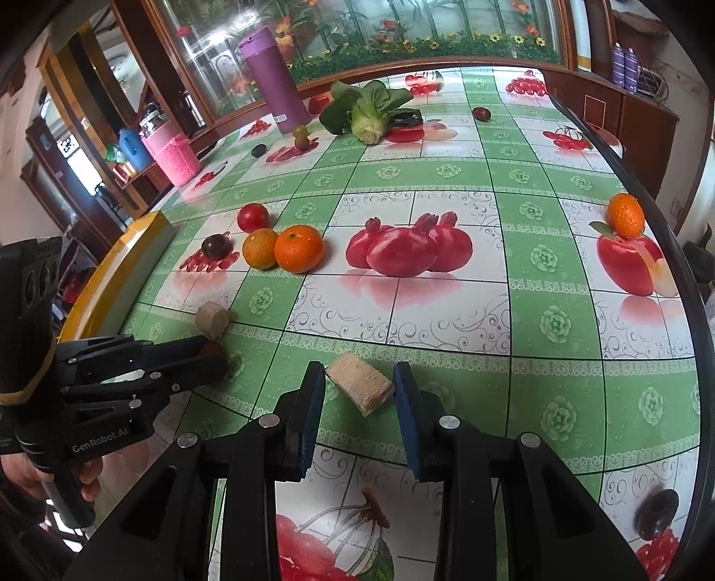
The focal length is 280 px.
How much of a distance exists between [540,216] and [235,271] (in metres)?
0.252

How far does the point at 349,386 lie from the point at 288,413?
29mm

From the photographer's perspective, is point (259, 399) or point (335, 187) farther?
point (335, 187)

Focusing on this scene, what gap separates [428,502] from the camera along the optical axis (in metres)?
0.093

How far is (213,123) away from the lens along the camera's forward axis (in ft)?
3.760

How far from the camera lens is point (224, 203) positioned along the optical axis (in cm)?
31.7

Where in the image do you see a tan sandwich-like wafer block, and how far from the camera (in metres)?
[361,382], 0.105 metres

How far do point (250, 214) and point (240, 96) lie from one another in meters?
1.362

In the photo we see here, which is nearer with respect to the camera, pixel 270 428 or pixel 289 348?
pixel 270 428

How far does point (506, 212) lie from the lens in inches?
6.92

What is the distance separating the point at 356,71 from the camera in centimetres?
85.5

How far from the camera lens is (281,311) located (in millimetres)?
181

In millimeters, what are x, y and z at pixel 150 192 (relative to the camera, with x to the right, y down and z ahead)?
(-1649, -851, 1645)

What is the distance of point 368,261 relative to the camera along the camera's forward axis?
18.4cm

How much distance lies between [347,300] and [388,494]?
0.114 meters

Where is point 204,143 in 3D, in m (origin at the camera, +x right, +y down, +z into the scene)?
(-0.840, -0.864, 1.192)

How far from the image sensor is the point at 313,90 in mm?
951

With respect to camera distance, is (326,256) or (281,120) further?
(281,120)
